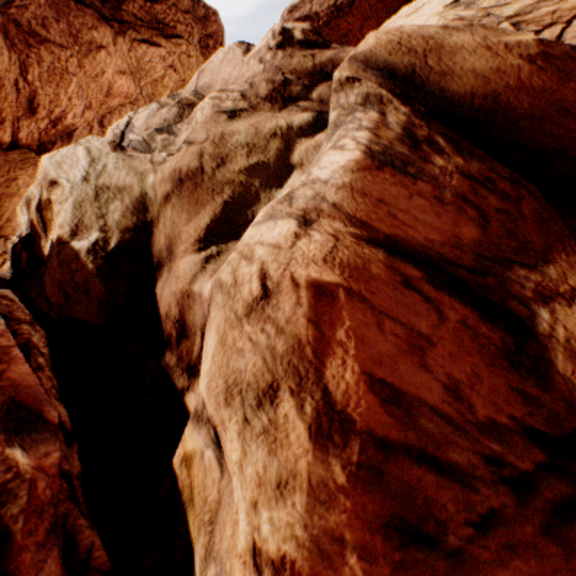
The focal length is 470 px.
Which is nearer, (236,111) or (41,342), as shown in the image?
(41,342)

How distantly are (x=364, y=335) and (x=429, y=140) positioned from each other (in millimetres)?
3724

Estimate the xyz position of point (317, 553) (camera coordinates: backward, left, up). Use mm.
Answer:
(-4202, -246, -2223)

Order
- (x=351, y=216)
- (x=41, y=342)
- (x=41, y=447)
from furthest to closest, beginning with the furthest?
(x=41, y=342), (x=351, y=216), (x=41, y=447)

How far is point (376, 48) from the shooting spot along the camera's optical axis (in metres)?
7.37

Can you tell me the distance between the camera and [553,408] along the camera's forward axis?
18.4ft

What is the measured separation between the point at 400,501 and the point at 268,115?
7.39 metres

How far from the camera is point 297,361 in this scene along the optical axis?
4550 millimetres

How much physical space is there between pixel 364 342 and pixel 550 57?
598 centimetres

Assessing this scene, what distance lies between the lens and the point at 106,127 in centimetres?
2768

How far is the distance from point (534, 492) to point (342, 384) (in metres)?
2.28

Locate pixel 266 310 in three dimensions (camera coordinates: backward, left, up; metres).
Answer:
(-4.72, 0.22, -0.21)

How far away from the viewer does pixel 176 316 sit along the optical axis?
7.80 meters

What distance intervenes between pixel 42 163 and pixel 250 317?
880cm

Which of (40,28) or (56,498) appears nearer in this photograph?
(56,498)

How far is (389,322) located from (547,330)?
8.18 ft

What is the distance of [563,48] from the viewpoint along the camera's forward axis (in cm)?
719

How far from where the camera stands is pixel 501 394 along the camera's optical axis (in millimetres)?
5234

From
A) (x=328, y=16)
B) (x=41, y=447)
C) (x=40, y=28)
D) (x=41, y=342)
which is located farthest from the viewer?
(x=328, y=16)

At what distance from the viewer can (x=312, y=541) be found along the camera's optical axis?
4.21 m

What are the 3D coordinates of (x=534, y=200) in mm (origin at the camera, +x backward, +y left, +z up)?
(-6618, -3490, 1274)

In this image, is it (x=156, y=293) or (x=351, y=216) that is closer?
(x=351, y=216)

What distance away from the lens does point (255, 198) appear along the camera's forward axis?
7.73 metres
